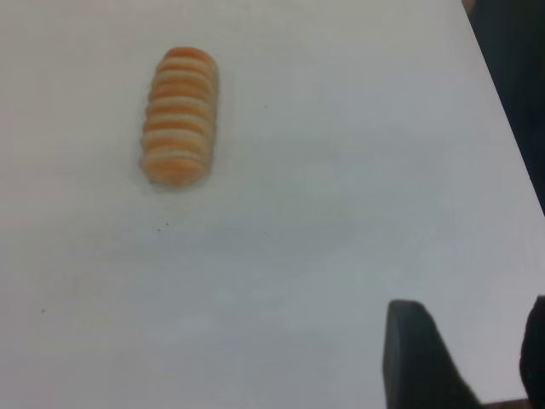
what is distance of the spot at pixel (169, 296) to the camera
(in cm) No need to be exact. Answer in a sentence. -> The spot at pixel (169, 296) lies at roughly 43 cm from the camera.
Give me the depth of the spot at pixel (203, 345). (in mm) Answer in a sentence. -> The range from the camera to the spot at pixel (203, 345) is 412 mm.
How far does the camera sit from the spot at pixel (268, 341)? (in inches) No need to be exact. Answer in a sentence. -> The depth of the spot at pixel (268, 341) is 16 in.
